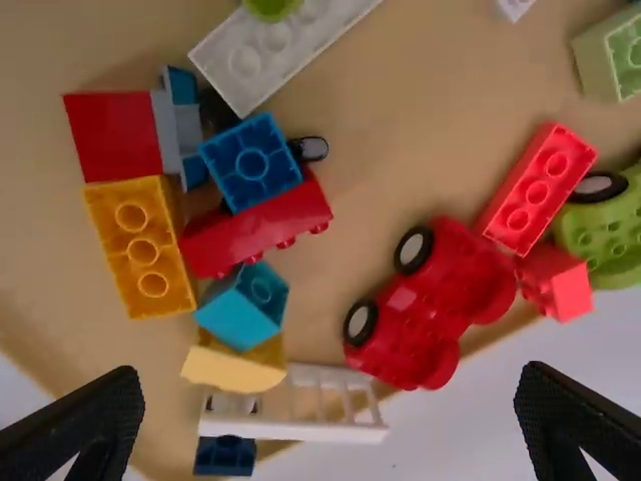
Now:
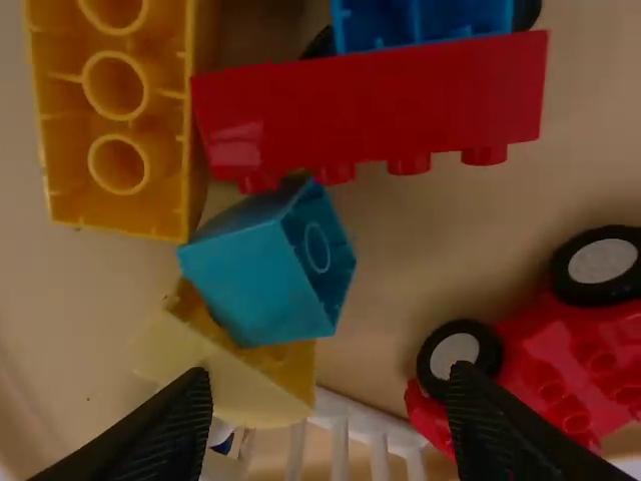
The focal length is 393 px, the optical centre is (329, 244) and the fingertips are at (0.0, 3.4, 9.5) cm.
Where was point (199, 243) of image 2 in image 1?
[202, 308]
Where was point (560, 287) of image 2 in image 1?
[398, 268]
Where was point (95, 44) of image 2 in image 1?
[129, 237]
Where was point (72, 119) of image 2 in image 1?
[127, 271]
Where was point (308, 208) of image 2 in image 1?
[250, 273]
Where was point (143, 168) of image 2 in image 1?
[165, 282]
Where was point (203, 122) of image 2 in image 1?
[188, 258]
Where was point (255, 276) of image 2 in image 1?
[235, 315]
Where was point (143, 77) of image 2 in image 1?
[154, 244]
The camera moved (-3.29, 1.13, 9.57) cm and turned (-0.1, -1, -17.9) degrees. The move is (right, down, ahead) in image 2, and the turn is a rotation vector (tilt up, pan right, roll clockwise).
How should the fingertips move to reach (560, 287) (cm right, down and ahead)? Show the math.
In image 1: (398, 268)
Lens distortion: small
With the camera's turn undone = (398, 268) rotated by (0.1, 1, 17.9) degrees = (394, 289)
Shift in x = 394 - 560 = -166 px
Pixels from centre = 394 - 329 = 65 px
Depth = (focal length * move right - pixels from centre * move ahead) / shift = (393 * (-3.29) - 65 * 9.57) / (-166) = (-1292.97 - 622.05) / (-166) = -1915.02 / (-166) = 11.5 cm
Right of the camera = (x - centre x) * depth / focal length = (560 - 329) * 11.5 / 393 = 6.8 cm
Down from the camera = (y - centre y) * depth / focal length = (287 - 244) * 11.5 / 393 = 1.3 cm
Offset = (right, down, depth) - fingertips = (6.8, 1.3, 11.5) - (0.0, 3.4, 9.5) = (6.8, -2.1, 2.0) cm
Between the fingers? no
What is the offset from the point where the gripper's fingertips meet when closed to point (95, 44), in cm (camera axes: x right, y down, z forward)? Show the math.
In image 1: (129, 237)
Lens distortion: small
With the camera's turn undone = (129, 237) rotated by (0.1, 1, 17.9) degrees = (149, 177)
Shift in y = 177 - 44 = 133 px
Pixels from centre = 177 - 244 = -67 px
Depth = (focal length * move down - pixels from centre * move ahead) / shift = (393 * 1.13 - (-67) * 9.57) / 133 = (444.09 - (-641.19)) / 133 = 1085.28 / 133 = 8.2 cm
Right of the camera = (x - centre x) * depth / focal length = (95 - 329) * 8.2 / 393 = -4.9 cm
Down from the camera = (y - centre y) * depth / focal length = (44 - 244) * 8.2 / 393 = -4.2 cm
Offset = (right, down, depth) - fingertips = (-4.9, -4.2, 8.2) - (0.0, 3.4, 9.5) = (-4.9, -7.6, -1.3) cm
Between the fingers? no
